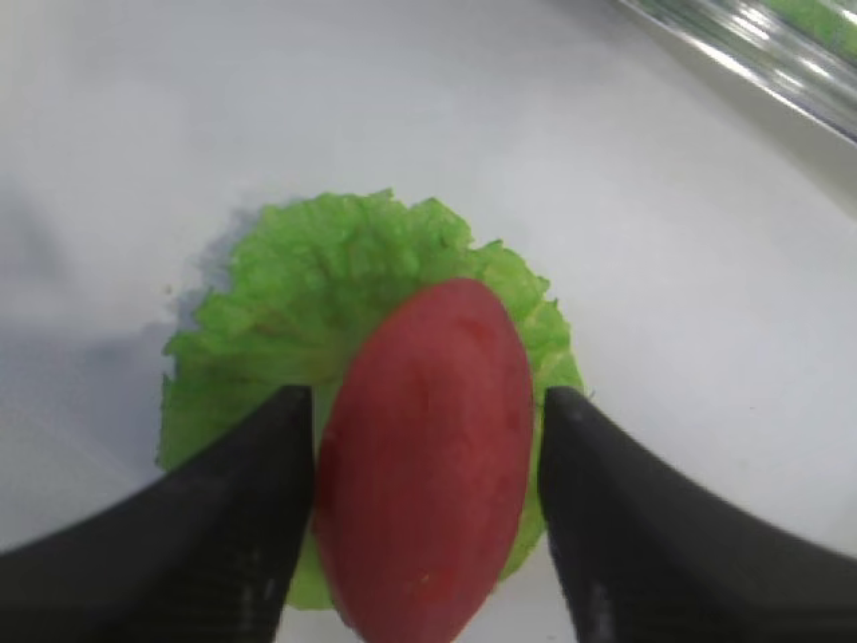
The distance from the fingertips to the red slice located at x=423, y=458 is 0.7 cm.
